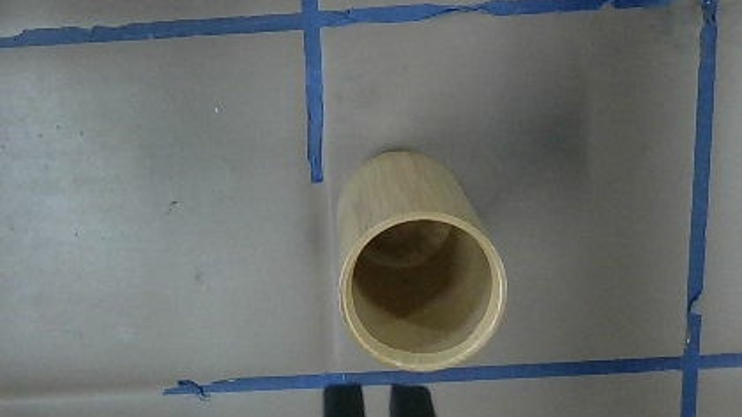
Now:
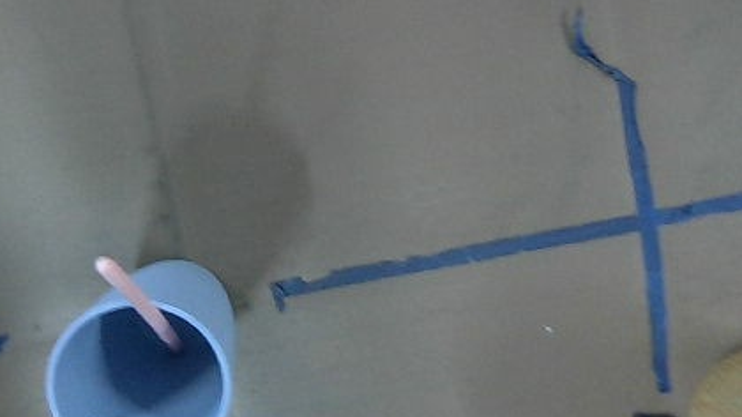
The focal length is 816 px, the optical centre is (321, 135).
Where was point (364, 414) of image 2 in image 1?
[48, 166]
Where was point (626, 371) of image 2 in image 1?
[282, 157]
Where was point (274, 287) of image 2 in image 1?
out of view
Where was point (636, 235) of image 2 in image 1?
[300, 33]
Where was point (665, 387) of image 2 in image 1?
[318, 177]
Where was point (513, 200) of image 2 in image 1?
out of view
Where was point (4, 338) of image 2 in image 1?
out of view
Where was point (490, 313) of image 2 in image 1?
[164, 88]
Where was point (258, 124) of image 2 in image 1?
out of view
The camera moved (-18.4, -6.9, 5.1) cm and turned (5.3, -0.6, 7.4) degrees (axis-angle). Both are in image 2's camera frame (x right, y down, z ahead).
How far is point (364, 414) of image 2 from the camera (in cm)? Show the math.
In image 1: (48, 166)
Lens distortion: small
With the camera's turn undone = (48, 166) rotated by (-5.3, 0.6, -7.4) degrees = (66, 276)
Shift in x = 66 - 364 = -298 px
Pixels from centre = 66 - 321 = -255 px
Depth = (focal length * move right - pixels from centre * move ahead) / shift = (816 * (-18.4) - (-255) * 5.1) / (-298) = (-15014.4 - (-1300.5)) / (-298) = -13713.9 / (-298) = 46.0 cm
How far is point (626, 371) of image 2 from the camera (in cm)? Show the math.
In image 1: (282, 157)
Lens distortion: small
With the camera's turn undone = (282, 157) rotated by (-5.3, 0.6, -7.4) degrees = (298, 237)
Shift in x = 298 - 626 = -328 px
Pixels from centre = 298 - 321 = -23 px
Depth = (focal length * move right - pixels from centre * move ahead) / shift = (816 * (-18.4) - (-23) * 5.1) / (-328) = (-15014.4 - (-117.3)) / (-328) = -14897.1 / (-328) = 45.4 cm
